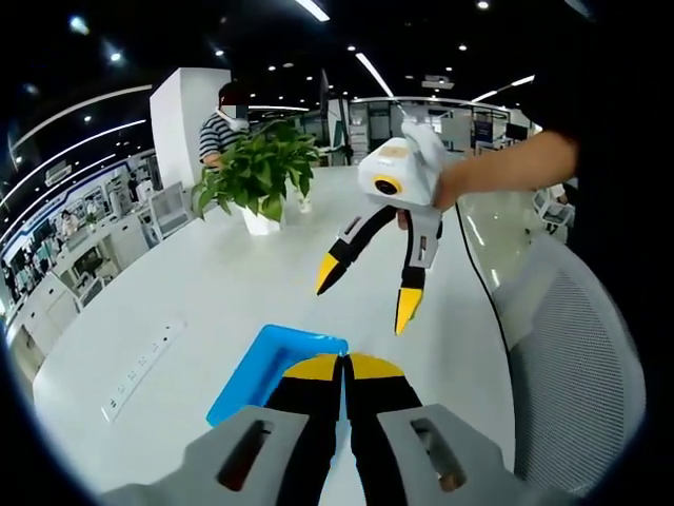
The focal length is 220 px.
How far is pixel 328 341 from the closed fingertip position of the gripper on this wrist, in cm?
15.7

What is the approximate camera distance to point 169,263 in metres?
0.592

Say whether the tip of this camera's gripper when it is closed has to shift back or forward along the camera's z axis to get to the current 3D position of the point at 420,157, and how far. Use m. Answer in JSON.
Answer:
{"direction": "forward", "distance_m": 0.065}

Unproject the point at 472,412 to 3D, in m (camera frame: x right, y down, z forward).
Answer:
(0.162, 0.196, 0.186)

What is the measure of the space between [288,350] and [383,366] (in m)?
0.252

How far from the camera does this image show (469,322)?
314 mm

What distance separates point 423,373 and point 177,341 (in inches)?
16.94

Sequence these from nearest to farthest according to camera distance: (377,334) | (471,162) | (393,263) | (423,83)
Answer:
(471,162), (377,334), (393,263), (423,83)

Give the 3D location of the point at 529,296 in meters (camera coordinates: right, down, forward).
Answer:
(0.317, 0.072, 0.270)

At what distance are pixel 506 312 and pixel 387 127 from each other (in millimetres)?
6186

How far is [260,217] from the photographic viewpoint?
25.69 inches

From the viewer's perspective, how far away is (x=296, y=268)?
50.3cm

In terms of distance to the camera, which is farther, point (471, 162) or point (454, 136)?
point (454, 136)

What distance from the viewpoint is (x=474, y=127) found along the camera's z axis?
14.502 ft

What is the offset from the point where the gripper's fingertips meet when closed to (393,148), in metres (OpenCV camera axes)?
(0.045, -0.157, 0.071)

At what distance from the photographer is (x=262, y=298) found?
1.373ft

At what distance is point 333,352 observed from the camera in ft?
0.881

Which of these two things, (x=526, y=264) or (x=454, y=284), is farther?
(x=454, y=284)

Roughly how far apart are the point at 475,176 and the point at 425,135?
0.105 metres

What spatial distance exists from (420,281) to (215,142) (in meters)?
1.483

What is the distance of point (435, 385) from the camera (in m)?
0.234

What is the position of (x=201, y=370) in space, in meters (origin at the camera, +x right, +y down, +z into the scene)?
(-0.223, 0.187, 0.269)

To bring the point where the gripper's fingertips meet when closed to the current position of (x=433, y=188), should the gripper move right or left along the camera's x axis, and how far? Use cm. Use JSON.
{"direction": "right", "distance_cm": 8.6}

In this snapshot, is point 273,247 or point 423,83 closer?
point 273,247

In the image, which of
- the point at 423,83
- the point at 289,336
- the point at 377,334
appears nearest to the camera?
the point at 289,336

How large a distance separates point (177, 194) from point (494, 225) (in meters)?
3.823

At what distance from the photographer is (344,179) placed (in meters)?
1.259
